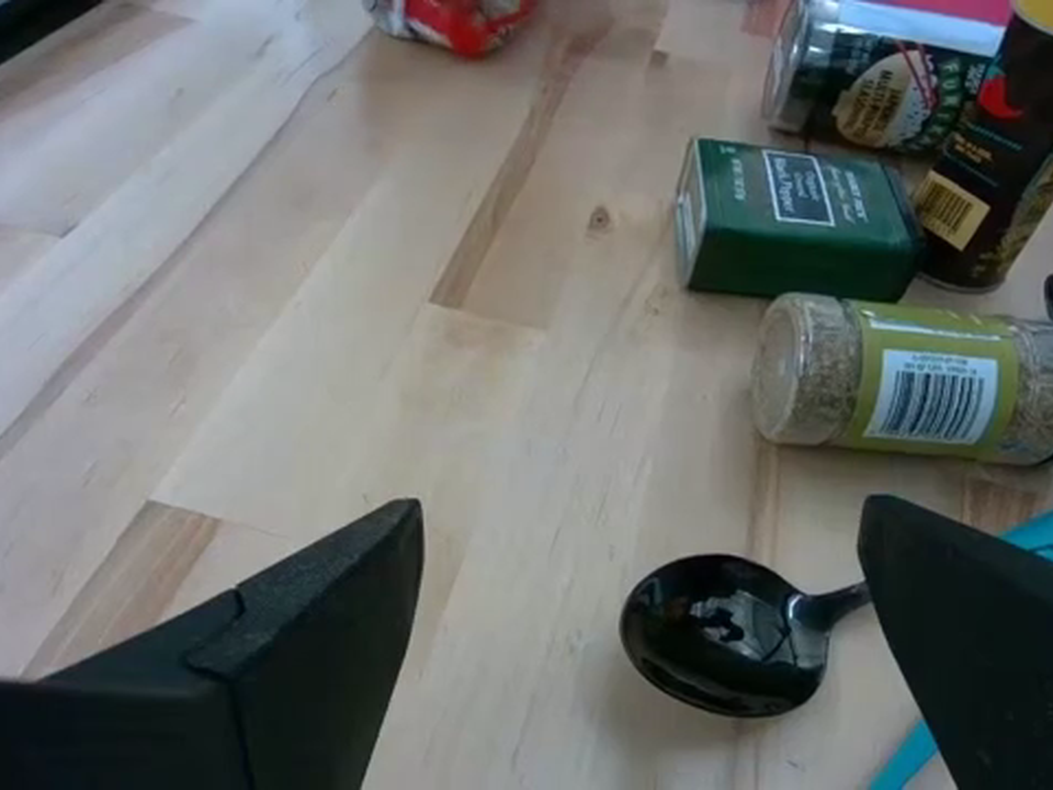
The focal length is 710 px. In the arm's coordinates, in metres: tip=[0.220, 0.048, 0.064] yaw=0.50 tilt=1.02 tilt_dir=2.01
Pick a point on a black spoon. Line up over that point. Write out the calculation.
Black spoon: pixel (725, 637)
Where the gripper would land: (591, 686)
Error right in the picture: about 0.028 m
Error up in the picture: about 0.004 m
Picture right, in the arm's axes = (cos(yaw), sin(yaw)) = (cos(0.50), sin(0.50)) = (0.878, 0.479)
Picture up, in the arm's axes = (-sin(yaw), cos(yaw)) = (-0.479, 0.878)
Move = error right * picture right + error up * picture up = 0.028 * (0.878, 0.479) + 0.004 * (-0.479, 0.878) = (0.023, 0.017) m
New position = tip + move = (0.220, 0.048) + (0.023, 0.017) = (0.243, 0.065) m
Length of the move = sqrt(0.023^2 + 0.017^2) = 0.029 m
Lined up to begin with (within 0.02 m)? 0.029 >= 0.02, so no
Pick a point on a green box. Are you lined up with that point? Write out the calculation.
Green box: pixel (793, 216)
Where the gripper would land: (591, 686)
Error right in the picture: about 0.070 m
Error up in the picture: about 0.151 m
Picture right, in the arm's axes = (cos(yaw), sin(yaw)) = (cos(0.50), sin(0.50)) = (0.878, 0.479)
Picture up, in the arm's axes = (-sin(yaw), cos(yaw)) = (-0.479, 0.878)
Move = error right * picture right + error up * picture up = 0.070 * (0.878, 0.479) + 0.151 * (-0.479, 0.878) = (-0.011, 0.166) m
New position = tip + move = (0.220, 0.048) + (-0.011, 0.166) = (0.209, 0.214) m
Length of the move = sqrt((-0.011)^2 + 0.166^2) = 0.166 m
Lined up (within 0.02 m)? 0.166 >= 0.02, so no
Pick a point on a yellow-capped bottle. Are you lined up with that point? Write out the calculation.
Yellow-capped bottle: pixel (1047, 132)
Where the gripper would land: (591, 686)
Error right in the picture: about 0.146 m
Error up in the picture: about 0.158 m
Picture right, in the arm's axes = (cos(yaw), sin(yaw)) = (cos(0.50), sin(0.50)) = (0.878, 0.479)
Picture up, in the arm's axes = (-sin(yaw), cos(yaw)) = (-0.479, 0.878)
Move = error right * picture right + error up * picture up = 0.146 * (0.878, 0.479) + 0.158 * (-0.479, 0.878) = (0.053, 0.209) m
New position = tip + move = (0.220, 0.048) + (0.053, 0.209) = (0.273, 0.257) m
Length of the move = sqrt(0.053^2 + 0.209^2) = 0.216 m
Lined up (within 0.02 m)? 0.216 >= 0.02, so no
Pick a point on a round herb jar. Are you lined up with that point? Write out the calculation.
Round herb jar: pixel (924, 378)
Where the gripper would land: (591, 686)
Error right in the picture: about 0.089 m
Error up in the picture: about 0.072 m
Picture right, in the arm's axes = (cos(yaw), sin(yaw)) = (cos(0.50), sin(0.50)) = (0.878, 0.479)
Picture up, in the arm's axes = (-sin(yaw), cos(yaw)) = (-0.479, 0.878)
Move = error right * picture right + error up * picture up = 0.089 * (0.878, 0.479) + 0.072 * (-0.479, 0.878) = (0.044, 0.106) m
New position = tip + move = (0.220, 0.048) + (0.044, 0.106) = (0.264, 0.154) m
Length of the move = sqrt(0.044^2 + 0.106^2) = 0.115 m
Lined up (within 0.02 m)? 0.115 >= 0.02, so no
